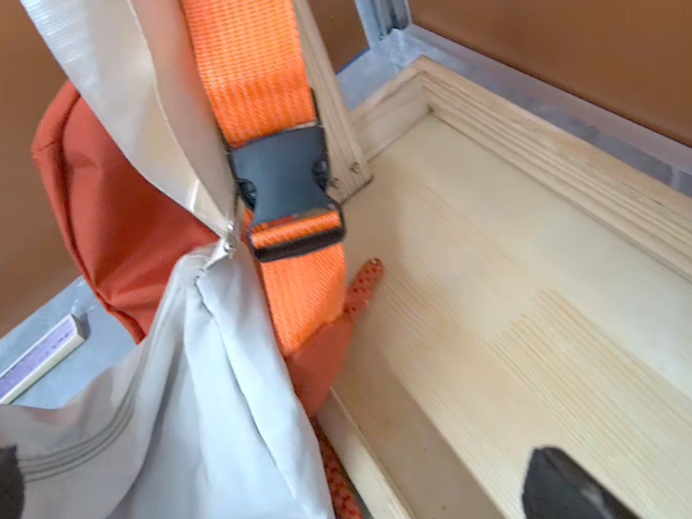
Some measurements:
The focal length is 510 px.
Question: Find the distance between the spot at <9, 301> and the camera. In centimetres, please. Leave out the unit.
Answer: 52.7

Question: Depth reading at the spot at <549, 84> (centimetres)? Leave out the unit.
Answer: 47.9

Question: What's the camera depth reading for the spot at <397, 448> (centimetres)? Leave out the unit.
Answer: 33.4

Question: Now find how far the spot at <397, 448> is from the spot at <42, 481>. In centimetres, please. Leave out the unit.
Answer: 20.0

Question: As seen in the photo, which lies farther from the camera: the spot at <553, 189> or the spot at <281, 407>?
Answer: spot at <553, 189>

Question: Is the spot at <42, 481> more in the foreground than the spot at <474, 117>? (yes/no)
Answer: Yes.

